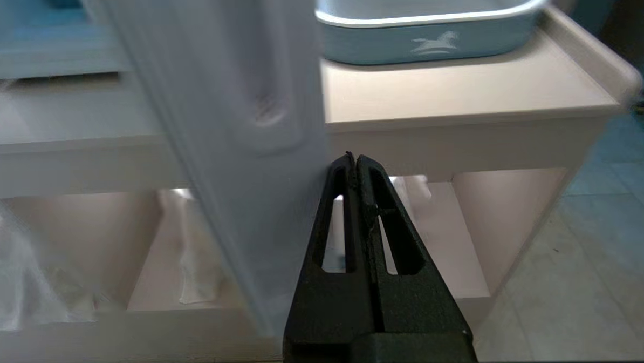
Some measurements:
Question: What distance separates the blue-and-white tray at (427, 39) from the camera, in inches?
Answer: 18.0 in

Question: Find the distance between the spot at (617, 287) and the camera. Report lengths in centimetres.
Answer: 116.2 cm

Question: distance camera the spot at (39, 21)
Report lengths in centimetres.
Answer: 53.2 cm

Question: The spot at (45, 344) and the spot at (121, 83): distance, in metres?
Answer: 0.850 m

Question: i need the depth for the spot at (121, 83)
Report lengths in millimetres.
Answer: 488 mm

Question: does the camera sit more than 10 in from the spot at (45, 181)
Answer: yep

